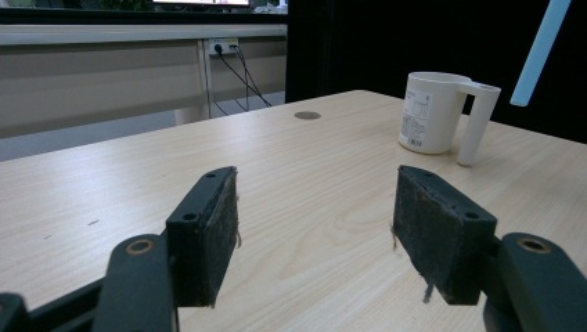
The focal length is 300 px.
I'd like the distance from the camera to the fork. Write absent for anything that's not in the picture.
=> absent
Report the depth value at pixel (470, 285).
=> 72mm
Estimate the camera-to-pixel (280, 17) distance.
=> 1242mm
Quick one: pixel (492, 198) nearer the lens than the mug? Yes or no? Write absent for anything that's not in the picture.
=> yes
